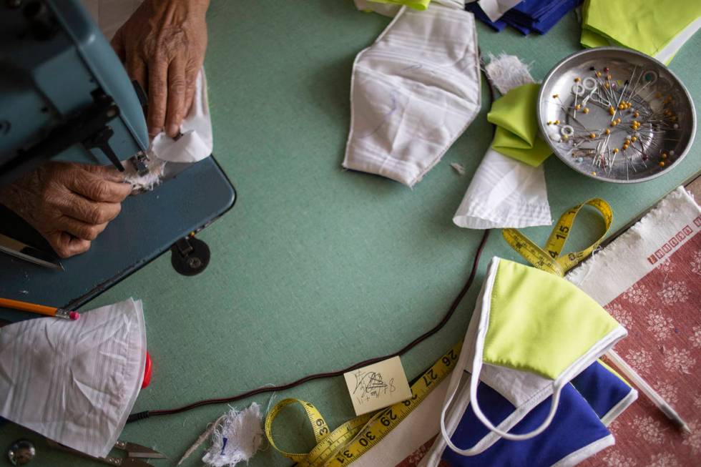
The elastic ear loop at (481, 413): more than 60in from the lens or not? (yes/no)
no
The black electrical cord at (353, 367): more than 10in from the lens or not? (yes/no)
yes
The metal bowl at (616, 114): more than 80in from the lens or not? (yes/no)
no
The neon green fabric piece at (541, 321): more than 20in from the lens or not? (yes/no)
yes
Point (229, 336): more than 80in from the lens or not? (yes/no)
no
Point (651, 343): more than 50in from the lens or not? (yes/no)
no
